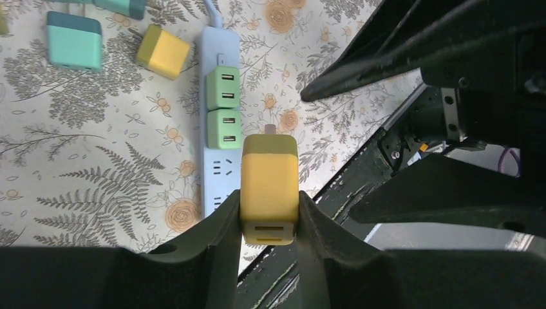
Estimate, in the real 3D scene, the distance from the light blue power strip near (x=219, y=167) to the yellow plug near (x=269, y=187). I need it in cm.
20.9 cm

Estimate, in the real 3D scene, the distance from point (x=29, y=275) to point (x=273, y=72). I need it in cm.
36.9 cm

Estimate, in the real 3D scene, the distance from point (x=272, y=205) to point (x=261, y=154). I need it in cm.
2.4 cm

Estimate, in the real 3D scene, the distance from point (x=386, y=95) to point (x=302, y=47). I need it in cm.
18.0 cm

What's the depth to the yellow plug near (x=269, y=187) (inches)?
4.7 in

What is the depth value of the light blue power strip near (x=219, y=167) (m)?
0.320 m

